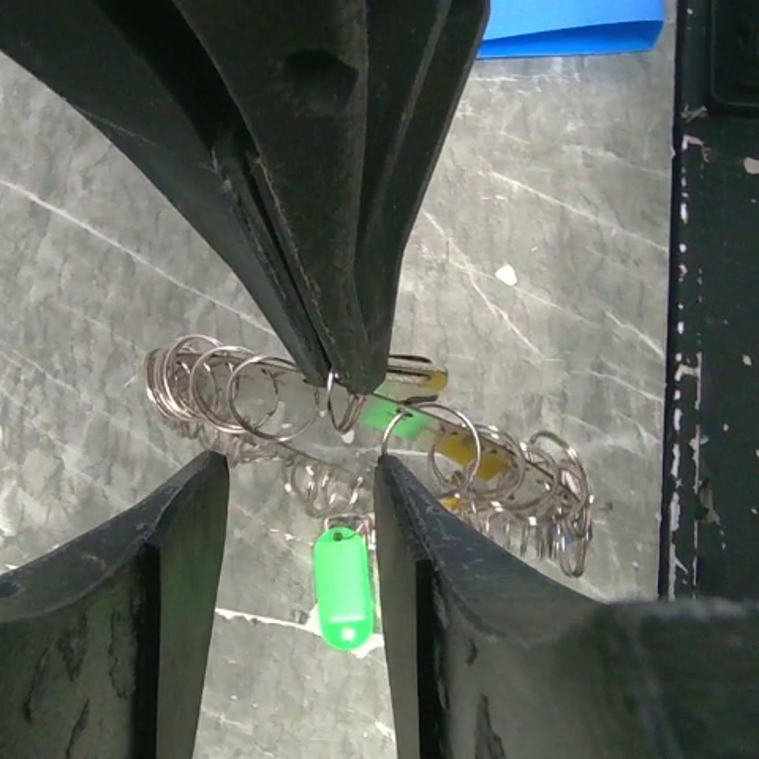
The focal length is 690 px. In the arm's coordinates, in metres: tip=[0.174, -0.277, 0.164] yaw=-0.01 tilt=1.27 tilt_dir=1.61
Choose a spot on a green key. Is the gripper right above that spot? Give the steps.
Green key: pixel (343, 589)
Where the gripper would land: (364, 557)
Gap right in the picture ~ -0.008 m
Gap up in the picture ~ -0.014 m
Picture right, in the arm's axes = (cos(yaw), sin(yaw)) = (cos(-0.01), sin(-0.01)) = (1.000, -0.010)
Picture up, in the arm's axes = (-sin(yaw), cos(yaw)) = (0.010, 1.000)
Move = gap right * picture right + gap up * picture up = -0.008 * (1.000, -0.010) + (-0.014) * (0.010, 1.000) = (-0.008, -0.014) m
New position = tip + move = (0.174, -0.277) + (-0.008, -0.014) = (0.166, -0.291) m
Distance to move = sqrt((-0.008)**2 + (-0.014)**2) = 0.016 m
Lined up (within 0.02 m)? 0.016 < 0.02, so yes
